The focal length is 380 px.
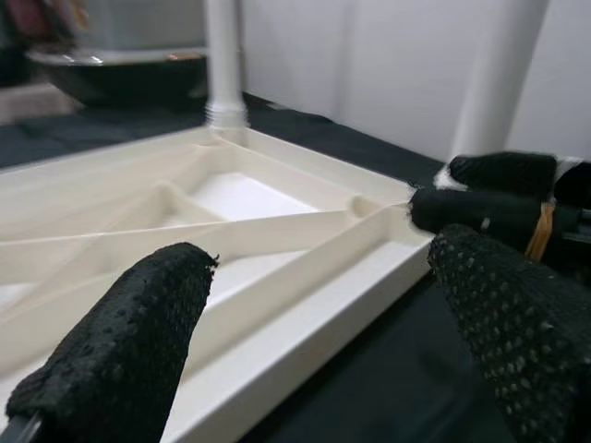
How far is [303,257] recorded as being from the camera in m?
0.25

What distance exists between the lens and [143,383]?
0.06 meters

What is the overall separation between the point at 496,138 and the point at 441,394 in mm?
222

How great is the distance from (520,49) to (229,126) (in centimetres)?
31.5

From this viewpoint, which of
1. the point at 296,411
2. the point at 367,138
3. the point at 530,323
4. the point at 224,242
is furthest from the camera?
the point at 367,138

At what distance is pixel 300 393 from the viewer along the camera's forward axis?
7.69 inches

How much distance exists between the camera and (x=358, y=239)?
29.2 centimetres

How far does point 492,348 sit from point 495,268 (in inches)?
0.63

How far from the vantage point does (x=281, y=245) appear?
0.988 feet

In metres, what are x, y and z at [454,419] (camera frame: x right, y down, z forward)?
(0.079, 0.100, 0.188)

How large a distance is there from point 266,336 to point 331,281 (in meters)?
0.07

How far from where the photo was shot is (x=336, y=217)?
0.32 metres

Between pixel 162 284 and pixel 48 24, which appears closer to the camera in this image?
pixel 162 284

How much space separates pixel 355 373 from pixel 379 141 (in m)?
0.44

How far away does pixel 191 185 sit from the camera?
386 mm

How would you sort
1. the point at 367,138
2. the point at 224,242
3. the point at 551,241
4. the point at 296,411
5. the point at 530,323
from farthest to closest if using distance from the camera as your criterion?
the point at 367,138 → the point at 224,242 → the point at 296,411 → the point at 551,241 → the point at 530,323

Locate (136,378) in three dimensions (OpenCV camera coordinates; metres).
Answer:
(-0.027, 0.026, 0.061)

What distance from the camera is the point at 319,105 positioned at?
67.9 cm

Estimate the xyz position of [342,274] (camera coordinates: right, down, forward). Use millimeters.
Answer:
(33, 40, 279)

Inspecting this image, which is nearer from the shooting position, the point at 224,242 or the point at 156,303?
the point at 156,303

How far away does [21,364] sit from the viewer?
0.631 ft

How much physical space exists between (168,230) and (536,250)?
8.62 inches

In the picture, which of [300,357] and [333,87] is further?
[333,87]
